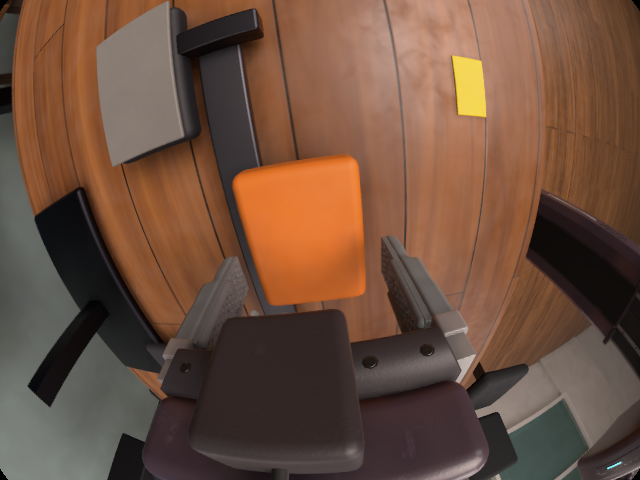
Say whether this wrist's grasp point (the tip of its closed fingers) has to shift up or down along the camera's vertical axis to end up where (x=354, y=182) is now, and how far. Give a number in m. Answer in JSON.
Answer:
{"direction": "up", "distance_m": 0.055}

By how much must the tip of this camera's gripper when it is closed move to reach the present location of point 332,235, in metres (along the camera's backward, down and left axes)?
(-0.014, -0.020, -0.015)

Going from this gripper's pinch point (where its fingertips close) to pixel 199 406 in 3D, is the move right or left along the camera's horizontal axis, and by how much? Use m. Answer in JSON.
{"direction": "left", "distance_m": 0.016}

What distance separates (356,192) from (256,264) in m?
0.094

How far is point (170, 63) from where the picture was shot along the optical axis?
0.116m

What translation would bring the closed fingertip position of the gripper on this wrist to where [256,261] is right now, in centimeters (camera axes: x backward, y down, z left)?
(-2.3, 0.0, 4.3)

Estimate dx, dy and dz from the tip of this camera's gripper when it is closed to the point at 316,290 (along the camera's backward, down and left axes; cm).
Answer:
(-3.7, 2.6, -0.3)

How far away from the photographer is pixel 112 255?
24.6cm

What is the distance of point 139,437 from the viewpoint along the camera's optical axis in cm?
111.2

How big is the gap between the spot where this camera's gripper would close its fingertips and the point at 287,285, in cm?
4.5

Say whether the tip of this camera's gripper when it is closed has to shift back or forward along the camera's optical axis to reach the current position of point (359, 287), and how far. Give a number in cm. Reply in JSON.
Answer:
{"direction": "forward", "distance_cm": 3.7}

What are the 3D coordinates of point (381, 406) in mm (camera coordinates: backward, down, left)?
(-48, 42, -15)

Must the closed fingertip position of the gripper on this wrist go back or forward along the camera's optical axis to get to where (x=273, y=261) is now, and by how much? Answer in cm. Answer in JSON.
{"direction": "forward", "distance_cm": 2.3}

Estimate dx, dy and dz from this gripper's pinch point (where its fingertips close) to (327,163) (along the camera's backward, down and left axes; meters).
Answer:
(0.008, -0.066, -0.011)

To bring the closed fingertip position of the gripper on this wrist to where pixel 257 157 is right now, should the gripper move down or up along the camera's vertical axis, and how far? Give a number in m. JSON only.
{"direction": "up", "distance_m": 0.085}

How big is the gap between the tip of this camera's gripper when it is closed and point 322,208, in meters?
0.039

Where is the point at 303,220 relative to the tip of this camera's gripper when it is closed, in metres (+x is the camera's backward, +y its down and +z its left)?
(-0.008, -0.030, 0.005)

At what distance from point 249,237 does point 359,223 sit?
81 millimetres

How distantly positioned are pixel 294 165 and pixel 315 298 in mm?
111

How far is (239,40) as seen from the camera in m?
0.133
